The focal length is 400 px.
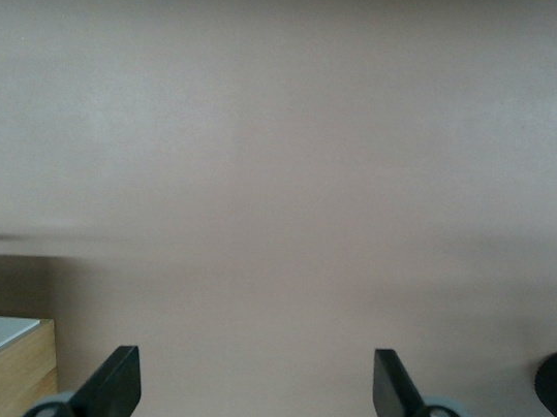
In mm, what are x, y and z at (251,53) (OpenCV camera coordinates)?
(-35, -206, 531)

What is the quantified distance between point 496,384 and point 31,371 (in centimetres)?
66.0

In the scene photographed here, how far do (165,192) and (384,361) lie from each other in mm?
478

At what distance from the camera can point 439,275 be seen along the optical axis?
1.798ft

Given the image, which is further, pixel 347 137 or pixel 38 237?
pixel 38 237

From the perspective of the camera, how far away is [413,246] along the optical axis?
21.50 inches

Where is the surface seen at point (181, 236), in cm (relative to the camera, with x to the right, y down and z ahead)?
(-13.8, 4.0, 57.1)

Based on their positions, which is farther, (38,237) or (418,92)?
(38,237)

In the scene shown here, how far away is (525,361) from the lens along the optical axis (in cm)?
55.4

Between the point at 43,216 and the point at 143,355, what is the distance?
0.251 metres

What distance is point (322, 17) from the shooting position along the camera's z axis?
51.8cm

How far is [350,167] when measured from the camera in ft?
1.770

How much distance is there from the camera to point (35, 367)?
1.860 feet

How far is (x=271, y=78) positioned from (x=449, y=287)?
0.376 m

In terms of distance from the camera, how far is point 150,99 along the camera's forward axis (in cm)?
54.9

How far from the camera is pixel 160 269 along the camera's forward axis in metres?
0.580

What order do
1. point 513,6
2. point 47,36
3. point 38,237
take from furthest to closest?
point 38,237 → point 47,36 → point 513,6

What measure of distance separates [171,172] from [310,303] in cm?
26.9

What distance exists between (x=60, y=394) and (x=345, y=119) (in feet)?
1.953

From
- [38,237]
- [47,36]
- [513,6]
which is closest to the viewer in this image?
[513,6]

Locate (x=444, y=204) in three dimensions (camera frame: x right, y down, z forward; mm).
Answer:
(225, -5, 536)

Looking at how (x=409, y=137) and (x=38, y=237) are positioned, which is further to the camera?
(x=38, y=237)

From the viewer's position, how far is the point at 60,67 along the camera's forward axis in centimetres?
55.4
